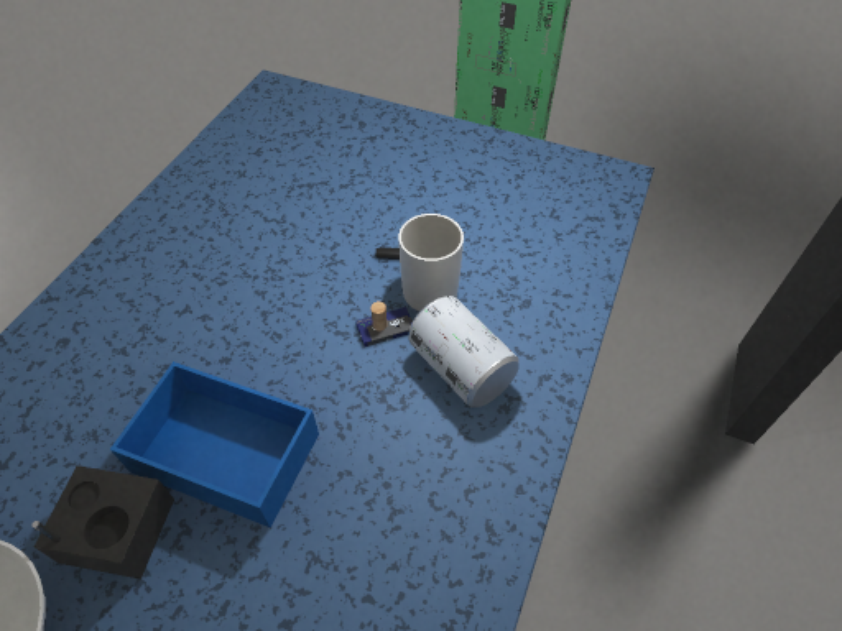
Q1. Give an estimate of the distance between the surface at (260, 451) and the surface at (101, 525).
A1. approximately 15.9 centimetres

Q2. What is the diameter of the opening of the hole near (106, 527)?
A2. approximately 3.9 centimetres

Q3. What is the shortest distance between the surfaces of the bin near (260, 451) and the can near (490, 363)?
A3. approximately 13.7 centimetres

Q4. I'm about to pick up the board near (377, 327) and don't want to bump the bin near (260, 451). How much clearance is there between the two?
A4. approximately 12.0 centimetres

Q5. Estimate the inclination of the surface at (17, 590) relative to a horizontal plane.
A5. approximately 43 degrees

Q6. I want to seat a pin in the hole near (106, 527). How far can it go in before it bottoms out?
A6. approximately 1.5 centimetres

